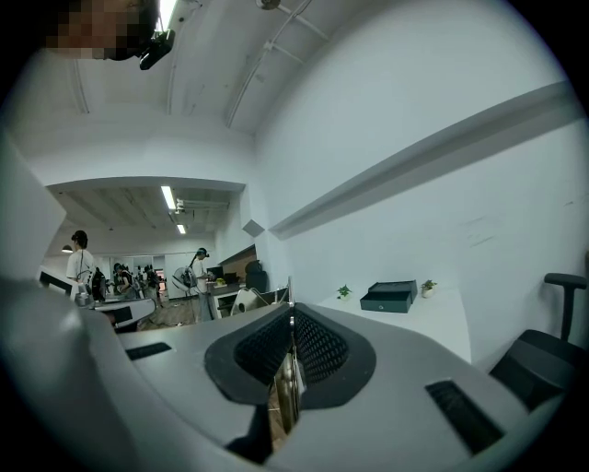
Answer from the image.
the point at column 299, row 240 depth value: 1.450 m
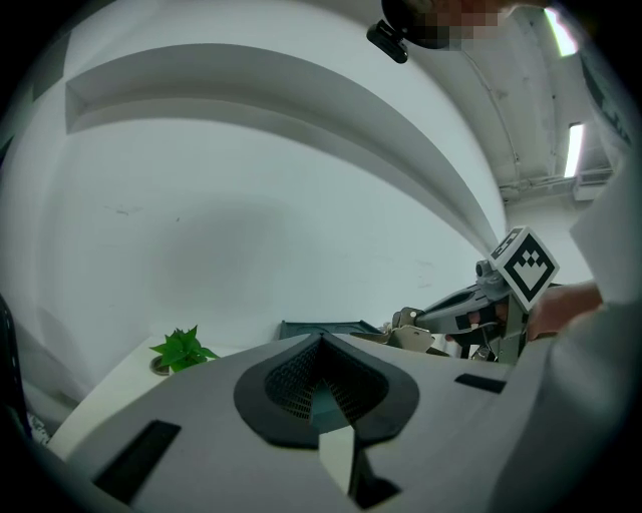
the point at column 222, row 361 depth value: 0.063 m
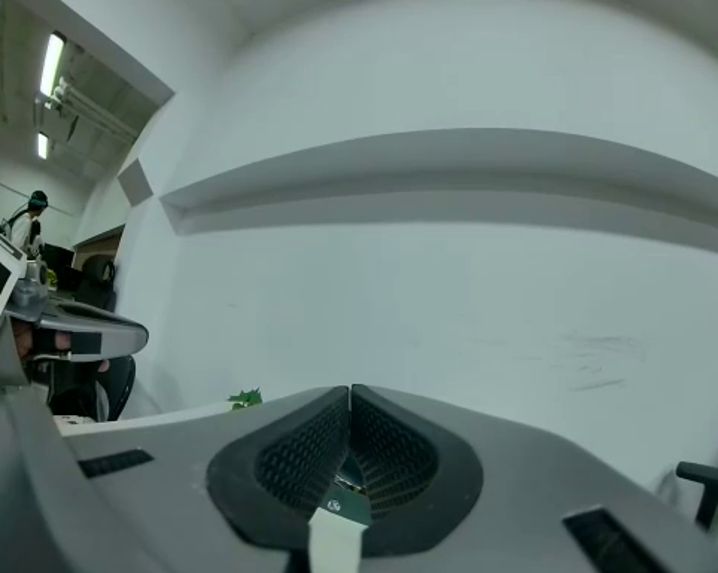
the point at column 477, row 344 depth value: 0.470 m
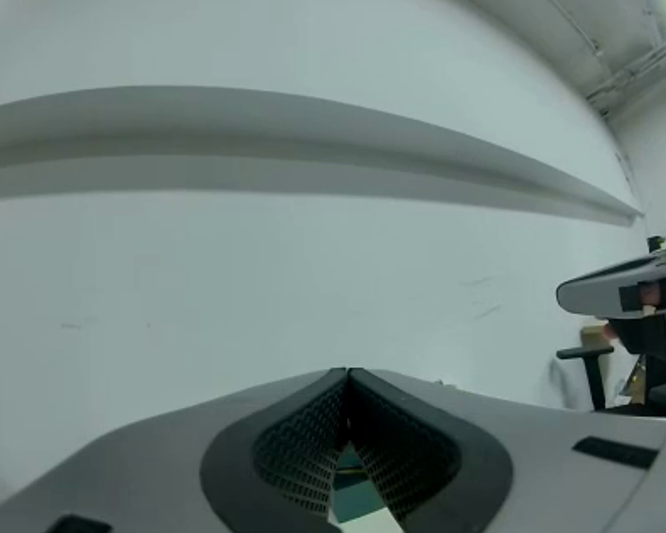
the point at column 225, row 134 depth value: 0.558 m
